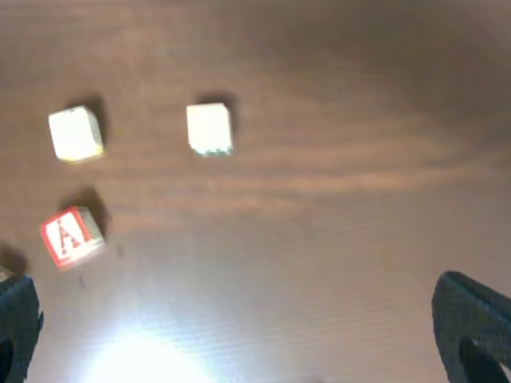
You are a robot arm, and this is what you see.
1. Would a leftward move of the gripper carry it toward the block at (71,231)? Reply YES or NO.
YES
2. gripper goes 300 millimeters forward, fingertips past the block at (71,231)? Reply YES or NO.
YES
